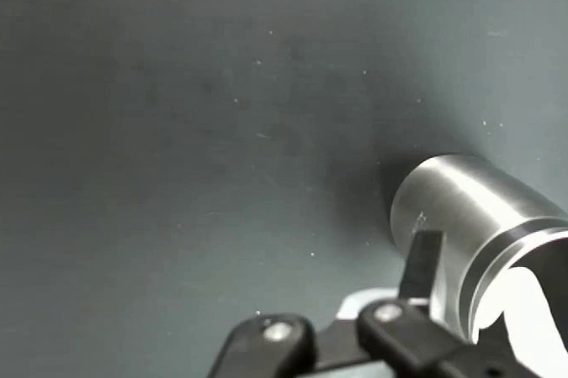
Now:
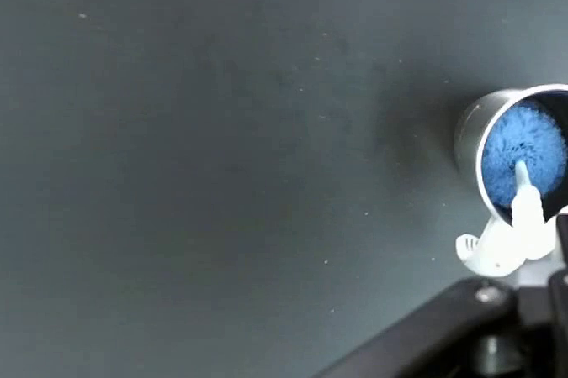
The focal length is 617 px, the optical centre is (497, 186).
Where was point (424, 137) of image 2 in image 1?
[388, 164]
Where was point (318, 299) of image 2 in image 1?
hidden
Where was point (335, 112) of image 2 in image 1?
[278, 131]
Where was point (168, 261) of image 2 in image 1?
[41, 314]
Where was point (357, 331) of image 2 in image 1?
out of view
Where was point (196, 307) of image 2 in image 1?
[80, 372]
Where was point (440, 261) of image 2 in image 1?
hidden
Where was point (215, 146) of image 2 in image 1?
[114, 167]
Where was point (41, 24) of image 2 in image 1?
out of view
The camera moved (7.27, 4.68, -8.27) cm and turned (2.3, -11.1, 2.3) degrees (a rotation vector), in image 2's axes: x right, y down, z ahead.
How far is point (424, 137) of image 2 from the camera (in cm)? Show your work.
Match in image 1: (388, 164)
Lens distortion: small
Corrected for the turn = (388, 164) rotated by (-2.3, 11.1, -2.3) degrees = (508, 191)
Parallax in x = 508 - 424 = 84 px
Pixels from centre = 508 - 497 = 11 px
Depth = (focal length × move right - pixels from centre × move ahead) / parallax = (617 × 7.27 - 11 × (-8.27)) / 84 = (4485.59 - (-90.97)) / 84 = 4576.56 / 84 = 54.5 cm
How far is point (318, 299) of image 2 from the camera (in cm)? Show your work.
Match in image 1: hidden, so can't triangulate
Estimated depth ≈ 55.0 cm
